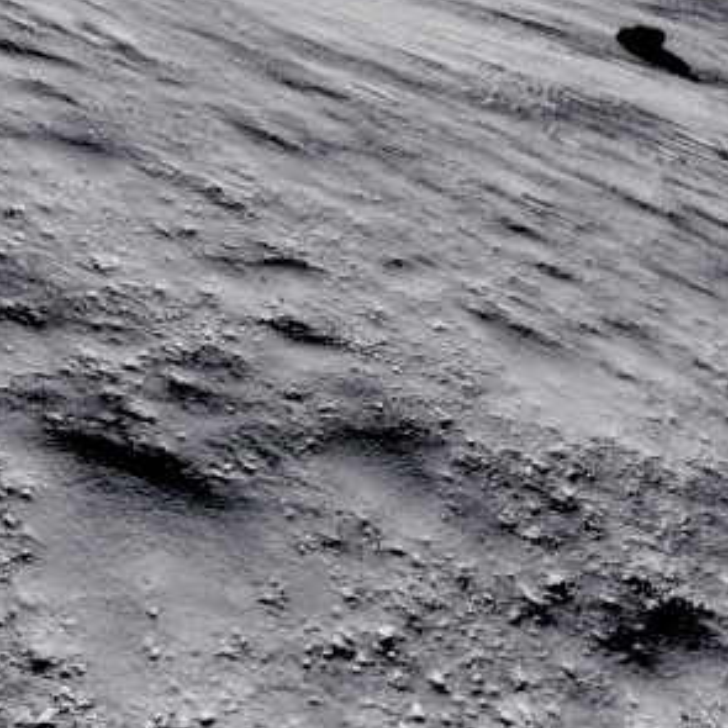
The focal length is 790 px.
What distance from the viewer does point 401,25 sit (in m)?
22.1

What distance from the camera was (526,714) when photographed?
4.52 m

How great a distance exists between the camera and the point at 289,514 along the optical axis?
16.3ft

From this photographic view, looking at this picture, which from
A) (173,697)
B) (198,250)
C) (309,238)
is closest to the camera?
(173,697)

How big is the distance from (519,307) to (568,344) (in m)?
0.67

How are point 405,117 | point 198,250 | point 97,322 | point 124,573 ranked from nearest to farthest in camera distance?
point 124,573 < point 97,322 < point 198,250 < point 405,117

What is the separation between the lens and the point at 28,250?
5.89 meters

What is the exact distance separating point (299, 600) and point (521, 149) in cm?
1076

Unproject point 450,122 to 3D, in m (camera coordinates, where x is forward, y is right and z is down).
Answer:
(13.30, 1.53, -4.27)

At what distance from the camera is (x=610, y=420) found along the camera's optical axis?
701cm

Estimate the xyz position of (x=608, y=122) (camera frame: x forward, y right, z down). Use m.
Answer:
(18.91, 6.27, -6.19)

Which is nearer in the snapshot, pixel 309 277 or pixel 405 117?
pixel 309 277

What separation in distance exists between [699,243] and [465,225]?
16.9 ft

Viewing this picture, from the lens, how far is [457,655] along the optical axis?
4.65 meters

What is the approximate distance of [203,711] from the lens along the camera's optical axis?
3892 mm

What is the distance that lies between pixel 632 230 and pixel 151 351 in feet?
27.9

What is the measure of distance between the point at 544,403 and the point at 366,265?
2.21 metres

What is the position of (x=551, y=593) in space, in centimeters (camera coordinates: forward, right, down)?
(523, 122, 140)

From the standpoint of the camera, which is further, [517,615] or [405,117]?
[405,117]

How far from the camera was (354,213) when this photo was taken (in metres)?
8.63

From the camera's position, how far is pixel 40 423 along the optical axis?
476 cm

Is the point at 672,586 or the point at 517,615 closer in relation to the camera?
the point at 517,615

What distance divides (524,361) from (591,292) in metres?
2.42
